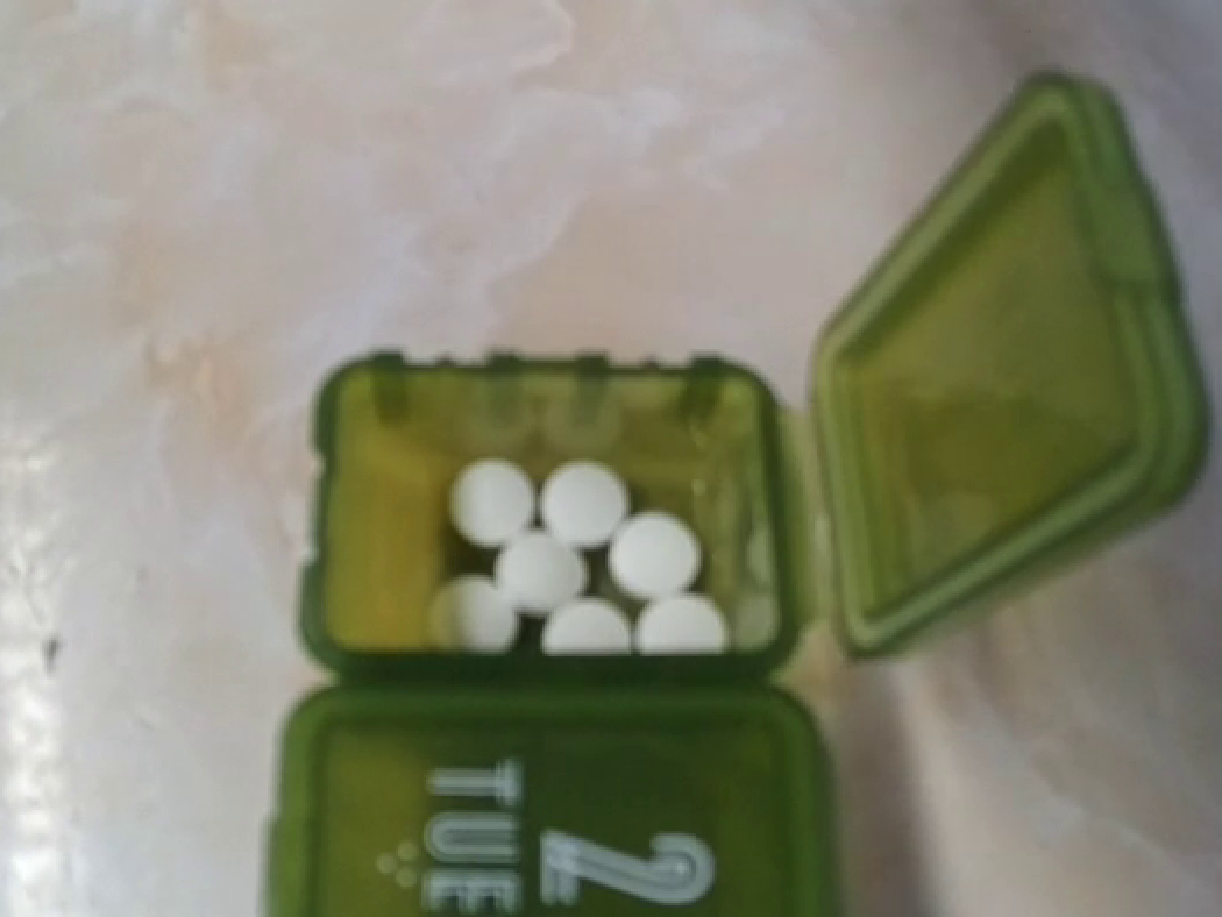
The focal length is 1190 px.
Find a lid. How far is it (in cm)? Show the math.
Pixel: (503, 825)
Endpoints: (273, 823), (832, 823)
Apparent size = 832 − 273 = 559 px
Physical size ≈ 4.0 cm
Depth = focal length × physical size ÷ apparent size = 1190 × 4.0 ÷ 559 = 8.5 cm
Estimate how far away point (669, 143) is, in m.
0.141
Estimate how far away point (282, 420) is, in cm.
12.7
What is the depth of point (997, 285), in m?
0.076
